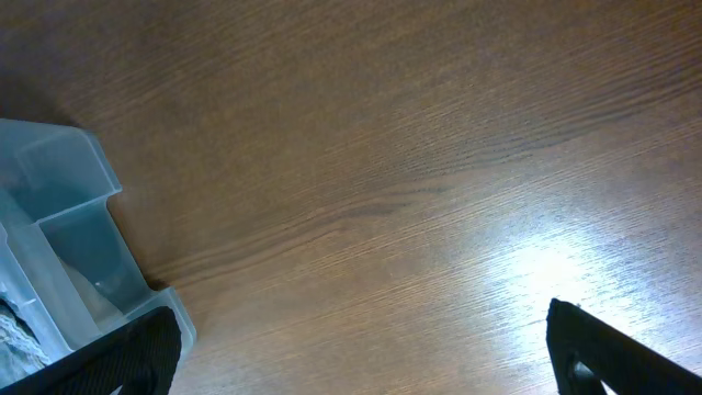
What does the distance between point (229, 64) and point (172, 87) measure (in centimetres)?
5.6

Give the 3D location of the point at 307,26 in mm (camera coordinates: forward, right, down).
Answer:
(295, -33, -141)

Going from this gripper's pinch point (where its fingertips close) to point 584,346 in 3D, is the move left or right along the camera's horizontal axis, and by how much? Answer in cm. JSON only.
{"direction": "right", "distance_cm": 5.3}

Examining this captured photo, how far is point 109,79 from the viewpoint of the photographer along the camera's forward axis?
31.3 centimetres

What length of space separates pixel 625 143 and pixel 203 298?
1.333 feet

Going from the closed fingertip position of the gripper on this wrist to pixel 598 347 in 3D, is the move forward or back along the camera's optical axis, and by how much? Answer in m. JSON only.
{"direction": "back", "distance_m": 0.020}

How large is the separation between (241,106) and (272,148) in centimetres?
4.5

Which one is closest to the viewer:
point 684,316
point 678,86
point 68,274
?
point 68,274

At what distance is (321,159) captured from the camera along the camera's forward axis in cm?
31.5

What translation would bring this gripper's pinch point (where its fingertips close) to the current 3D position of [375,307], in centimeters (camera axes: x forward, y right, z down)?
(24.4, 2.7, 7.1)

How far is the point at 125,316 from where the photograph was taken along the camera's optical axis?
0.961 feet

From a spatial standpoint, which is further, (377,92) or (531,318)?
(531,318)

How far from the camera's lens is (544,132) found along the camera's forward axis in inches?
11.79

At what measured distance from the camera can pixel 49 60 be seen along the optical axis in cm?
31.3

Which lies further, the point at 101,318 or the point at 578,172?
the point at 578,172

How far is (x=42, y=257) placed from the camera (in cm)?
22.6

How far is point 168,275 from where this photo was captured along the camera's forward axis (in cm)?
34.5

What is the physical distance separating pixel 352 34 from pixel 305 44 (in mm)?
40

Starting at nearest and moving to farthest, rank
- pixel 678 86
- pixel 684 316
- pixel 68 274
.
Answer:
pixel 68 274 < pixel 678 86 < pixel 684 316

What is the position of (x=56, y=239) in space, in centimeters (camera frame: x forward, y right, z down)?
(26.7, -22.1, 3.3)

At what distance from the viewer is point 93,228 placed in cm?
31.1

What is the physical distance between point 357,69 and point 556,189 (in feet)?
0.659

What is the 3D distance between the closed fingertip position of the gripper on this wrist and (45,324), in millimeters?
223

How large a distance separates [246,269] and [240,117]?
14.1 cm

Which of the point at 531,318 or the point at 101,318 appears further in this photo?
the point at 531,318

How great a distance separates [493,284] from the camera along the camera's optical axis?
327 millimetres

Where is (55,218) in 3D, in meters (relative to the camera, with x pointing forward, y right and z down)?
(0.271, -0.225, 0.018)
